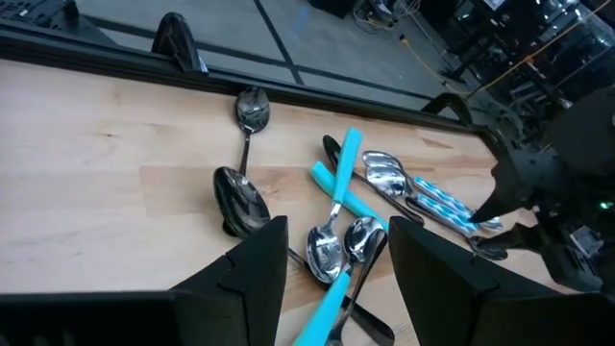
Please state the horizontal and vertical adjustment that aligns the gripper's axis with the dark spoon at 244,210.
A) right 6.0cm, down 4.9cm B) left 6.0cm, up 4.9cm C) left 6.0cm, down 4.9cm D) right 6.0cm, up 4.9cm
C
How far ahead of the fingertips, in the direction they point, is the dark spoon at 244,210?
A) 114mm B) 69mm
A
